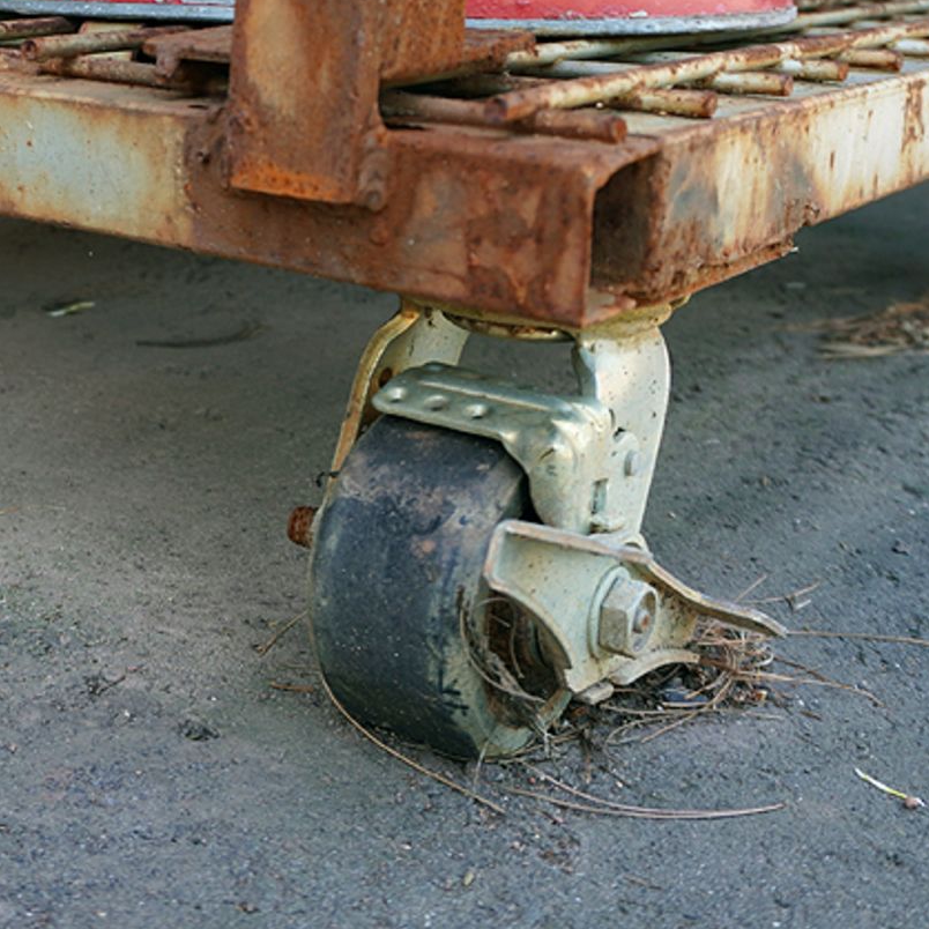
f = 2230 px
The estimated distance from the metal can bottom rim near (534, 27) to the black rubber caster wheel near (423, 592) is 0.221 m.
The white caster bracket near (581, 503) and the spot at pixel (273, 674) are 0.140 m apart.
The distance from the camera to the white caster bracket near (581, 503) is 0.630 m.
